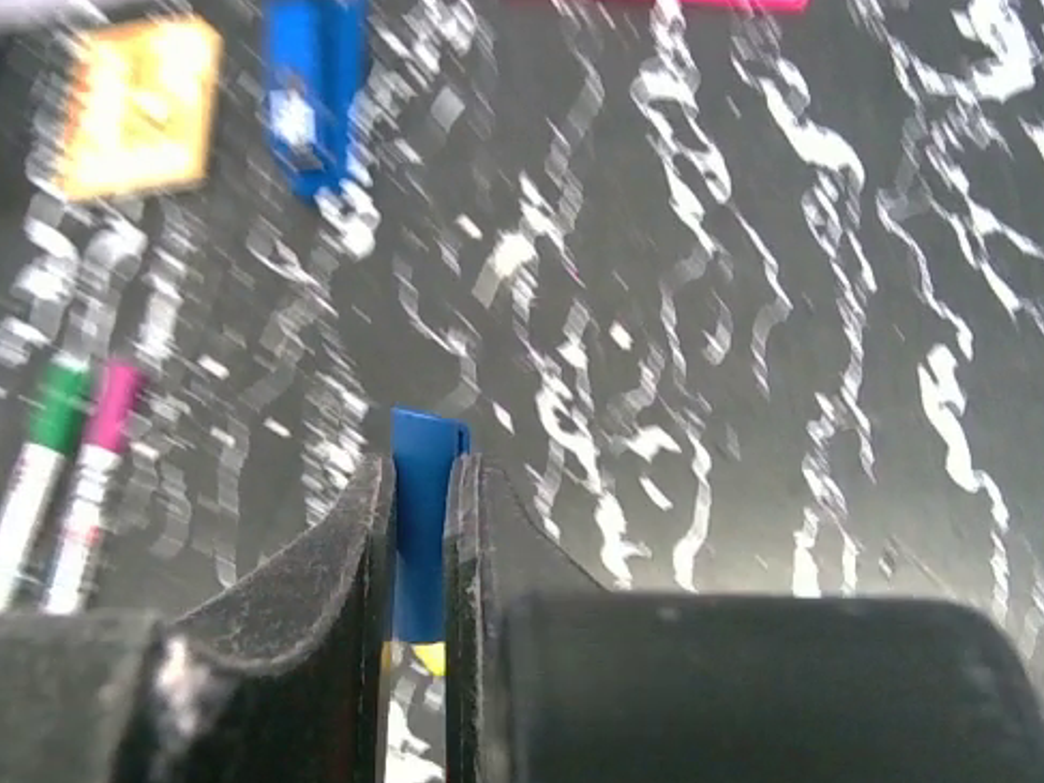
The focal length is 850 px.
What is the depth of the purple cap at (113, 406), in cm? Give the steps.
Physical size ≈ 4.2 cm
Edge pixels: (100, 448), (128, 362)
Size in pixels = √((128 − 100)² + (448 − 362)²) = 90 px
Distance = focal length × physical size ÷ size in pixels = 850 × 4.2 ÷ 90 = 39.7 cm
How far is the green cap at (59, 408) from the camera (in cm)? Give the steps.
Physical size ≈ 4.3 cm
Edge pixels: (50, 448), (70, 362)
Size in pixels = √((70 − 50)² + (448 − 362)²) = 88 px
Distance = focal length × physical size ÷ size in pixels = 850 × 4.3 ÷ 88 = 41.5 cm
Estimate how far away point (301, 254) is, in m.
0.411
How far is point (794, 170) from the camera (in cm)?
36.4
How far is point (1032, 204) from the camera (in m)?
0.333
